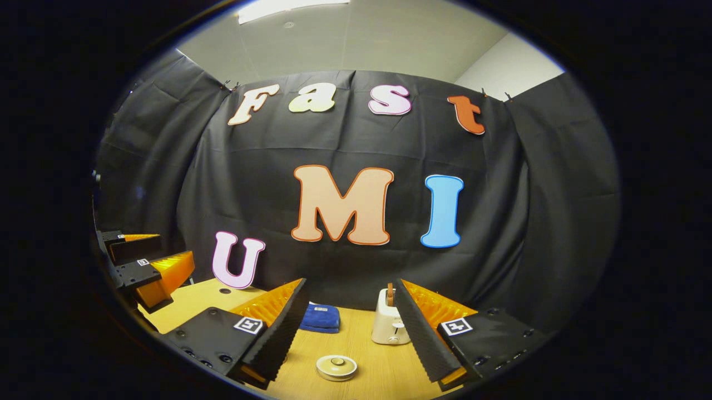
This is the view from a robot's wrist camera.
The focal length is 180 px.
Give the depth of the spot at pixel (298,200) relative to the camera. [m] Somewhere near 0.683 m.
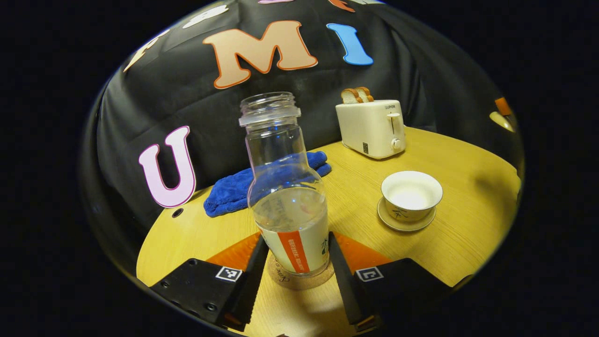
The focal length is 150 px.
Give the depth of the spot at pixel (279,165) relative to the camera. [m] Somewhere near 0.090 m.
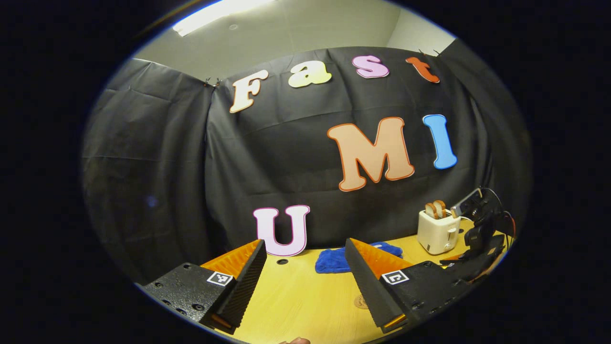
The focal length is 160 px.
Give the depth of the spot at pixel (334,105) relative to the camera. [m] Somewhere near 0.704 m.
